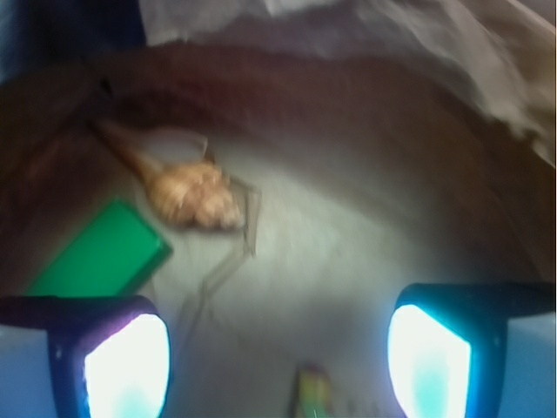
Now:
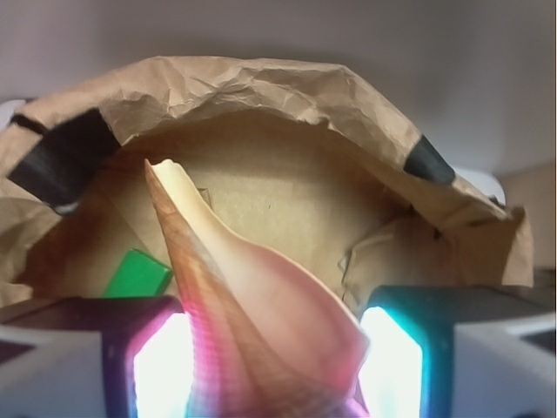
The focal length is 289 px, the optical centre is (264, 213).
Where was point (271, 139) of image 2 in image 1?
[384, 154]
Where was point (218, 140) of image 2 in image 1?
[304, 128]
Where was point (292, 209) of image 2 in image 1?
[371, 268]
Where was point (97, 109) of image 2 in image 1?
moved
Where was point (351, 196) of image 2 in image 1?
[460, 280]
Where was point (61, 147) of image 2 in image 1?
moved
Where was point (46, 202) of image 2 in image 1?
moved
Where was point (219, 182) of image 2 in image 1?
[280, 190]
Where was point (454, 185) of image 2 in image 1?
moved
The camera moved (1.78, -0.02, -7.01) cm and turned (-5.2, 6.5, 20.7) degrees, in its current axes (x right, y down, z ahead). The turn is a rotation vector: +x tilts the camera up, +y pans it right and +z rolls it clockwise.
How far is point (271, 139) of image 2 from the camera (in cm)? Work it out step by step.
Match in image 1: (384, 154)
Lens distortion: small
With the camera's turn undone = (384, 154) rotated by (5.2, -6.5, -20.7) degrees = (318, 96)
Disparity in x = 318 - 271 = 47 px
Pixels from centre = 318 - 264 = 54 px
Depth = (focal length * move right - pixels from centre * move ahead) / disparity = (289 * 1.78 - 54 * (-7.01)) / 47 = (514.42 - (-378.54)) / 47 = 892.96 / 47 = 19.0 cm
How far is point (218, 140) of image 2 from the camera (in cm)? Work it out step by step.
Match in image 1: (304, 128)
Lens distortion: small
With the camera's turn undone = (304, 128) rotated by (5.2, -6.5, -20.7) degrees = (234, 96)
Disparity in y = 96 - 140 = -44 px
Pixels from centre = 96 - 213 = -117 px
Depth = (focal length * move down - pixels from centre * move ahead) / disparity = (289 * (-0.02) - (-117) * (-7.01)) / (-44) = (-5.78 - 820.17) / (-44) = -825.95 / (-44) = 18.8 cm
